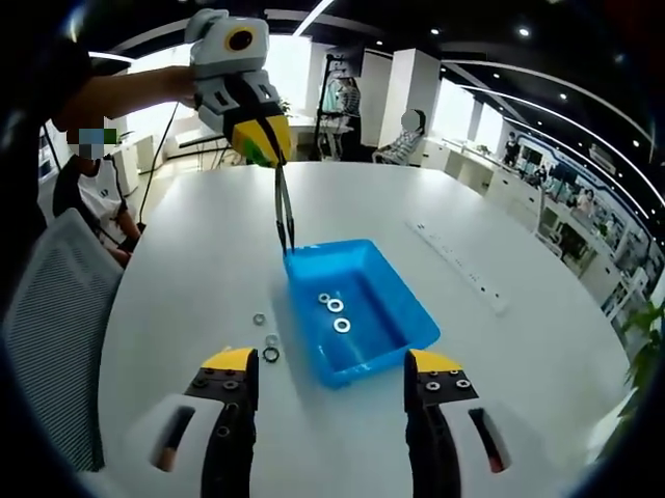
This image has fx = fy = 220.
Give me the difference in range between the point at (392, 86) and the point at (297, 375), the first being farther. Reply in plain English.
Looks like 306.5 centimetres.
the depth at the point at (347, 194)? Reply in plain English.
Its depth is about 54.5 centimetres.
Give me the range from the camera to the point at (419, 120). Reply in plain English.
160.1 centimetres from the camera.
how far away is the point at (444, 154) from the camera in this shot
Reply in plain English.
Approximately 259.8 centimetres.
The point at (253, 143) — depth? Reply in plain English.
Approximately 14.4 centimetres.
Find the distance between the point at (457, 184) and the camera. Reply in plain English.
Maybe 86.2 centimetres.
